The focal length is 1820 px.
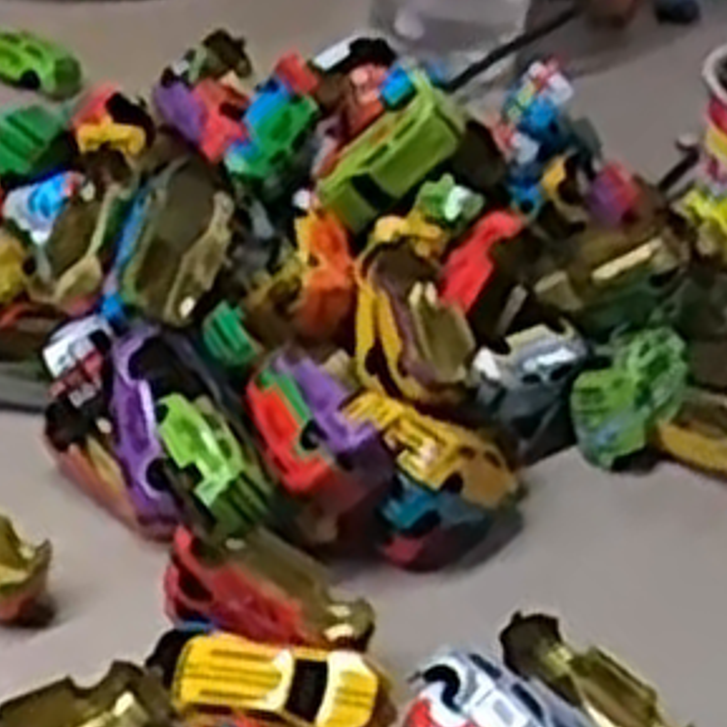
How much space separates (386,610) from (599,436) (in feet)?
0.352

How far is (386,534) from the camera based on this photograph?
0.607 m

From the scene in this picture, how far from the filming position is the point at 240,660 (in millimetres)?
522

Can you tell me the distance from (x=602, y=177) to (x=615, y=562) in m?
0.163

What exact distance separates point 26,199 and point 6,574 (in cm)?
18.3

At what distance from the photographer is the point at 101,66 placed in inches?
35.66

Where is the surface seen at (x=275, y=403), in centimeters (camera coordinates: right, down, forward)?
(-2.9, 1.3, 60.1)

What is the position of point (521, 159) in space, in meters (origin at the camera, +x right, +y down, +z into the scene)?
(0.067, -0.087, 0.782)

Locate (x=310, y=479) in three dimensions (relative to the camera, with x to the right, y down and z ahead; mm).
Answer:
(-17, 37, 584)

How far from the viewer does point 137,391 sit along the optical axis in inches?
23.72

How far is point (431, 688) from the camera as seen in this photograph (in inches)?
20.97

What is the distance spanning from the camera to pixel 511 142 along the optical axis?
2.574 feet

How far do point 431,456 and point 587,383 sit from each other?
99 millimetres

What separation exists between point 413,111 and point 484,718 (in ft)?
0.849

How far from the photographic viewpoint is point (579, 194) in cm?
76.1

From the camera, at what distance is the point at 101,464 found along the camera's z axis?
2.044ft

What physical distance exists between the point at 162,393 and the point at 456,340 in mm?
115

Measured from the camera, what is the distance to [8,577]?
0.568 metres
